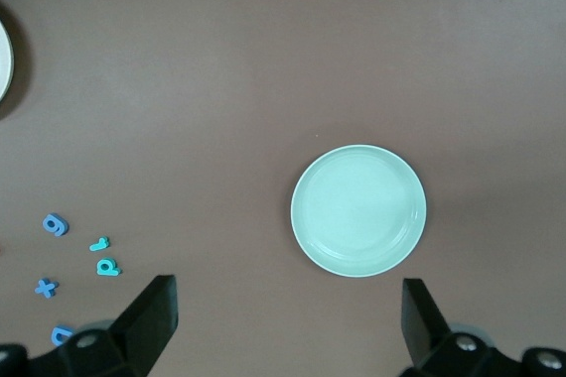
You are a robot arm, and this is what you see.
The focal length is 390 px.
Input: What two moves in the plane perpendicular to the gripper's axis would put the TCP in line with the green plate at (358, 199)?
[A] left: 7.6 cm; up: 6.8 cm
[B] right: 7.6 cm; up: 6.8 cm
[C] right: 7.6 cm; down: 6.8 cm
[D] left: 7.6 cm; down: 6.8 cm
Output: C
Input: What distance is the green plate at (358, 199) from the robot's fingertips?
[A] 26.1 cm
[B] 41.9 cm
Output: B
